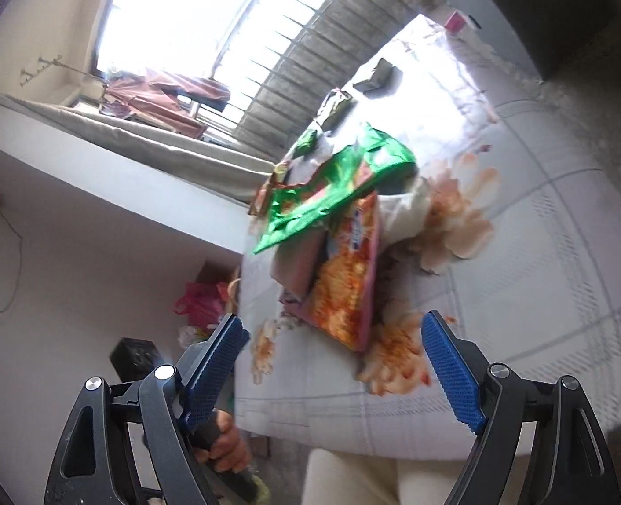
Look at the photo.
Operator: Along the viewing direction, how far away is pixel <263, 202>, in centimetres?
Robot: The depth is 66.6 cm.
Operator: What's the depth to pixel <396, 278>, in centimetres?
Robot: 22.8 cm, roughly.
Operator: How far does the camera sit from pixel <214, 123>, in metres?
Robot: About 2.147 m.
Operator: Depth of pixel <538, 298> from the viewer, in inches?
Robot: Maybe 4.5 in.
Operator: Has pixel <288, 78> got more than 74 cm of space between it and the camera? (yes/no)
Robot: yes
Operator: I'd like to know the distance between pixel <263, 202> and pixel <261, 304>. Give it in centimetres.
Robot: 28.4 cm or so.
